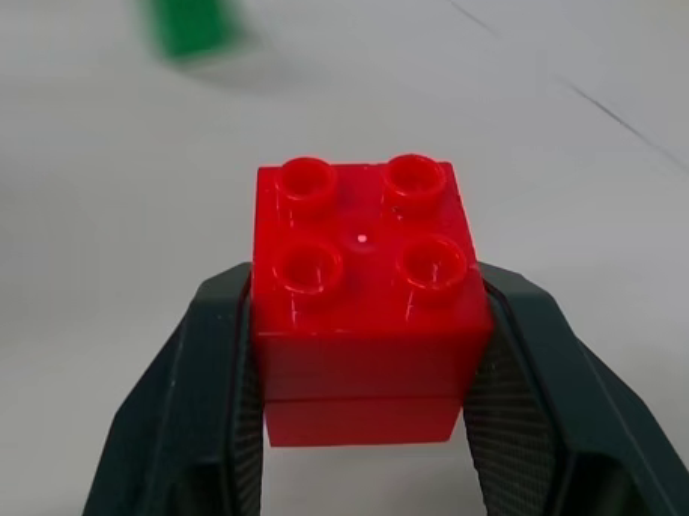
Operator: How far from the camera would you say the point at (289, 167) is?
Robot: 84 millimeters
Operator: What's the distance between the point at (301, 411) and the point at (229, 53)?
Robot: 173 millimeters
Operator: From the camera, how far is the point at (253, 453)?
Robot: 69 millimeters
Operator: How far apart are the point at (289, 167) and the point at (209, 357) in real space, point to point?
Robot: 31 millimeters
Operator: How much distance separates the camera from the point at (229, 53)?
Robot: 223 millimeters
Operator: Let me know whether the point at (301, 411) is farther from the camera than 200 millimeters.
Robot: no
Operator: What's the camera depth reading for the point at (530, 456)?
Robot: 67 millimeters
